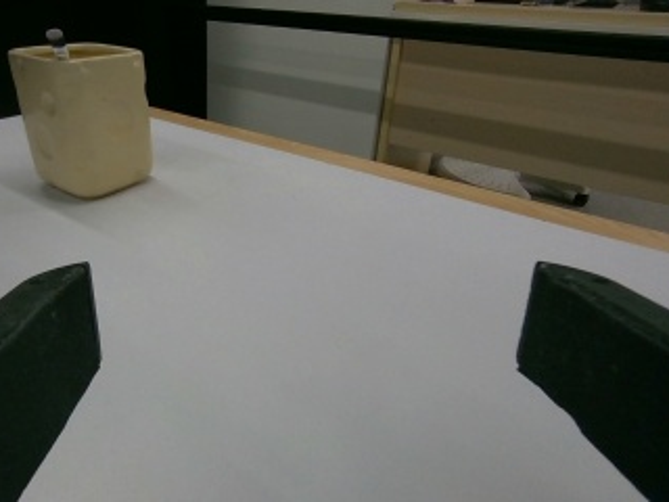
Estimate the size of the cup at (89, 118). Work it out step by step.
Real size ≈ 13.5 cm
Opposite edges: (72, 45), (108, 193)
Apparent size = sqrt((108 - 72)^2 + (193 - 45)^2) = 152 px
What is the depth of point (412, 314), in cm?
25.6
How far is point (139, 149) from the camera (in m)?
0.39
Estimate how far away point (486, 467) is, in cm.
17.4
